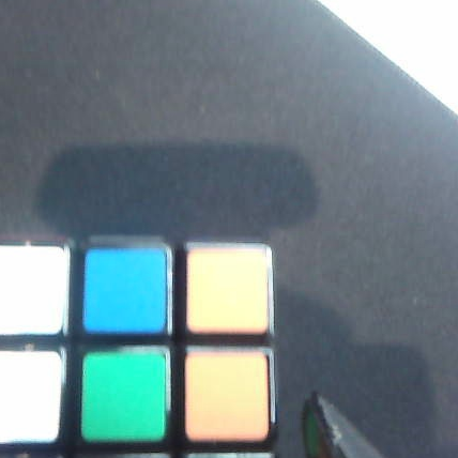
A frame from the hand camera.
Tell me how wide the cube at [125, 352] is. 0.6 in.
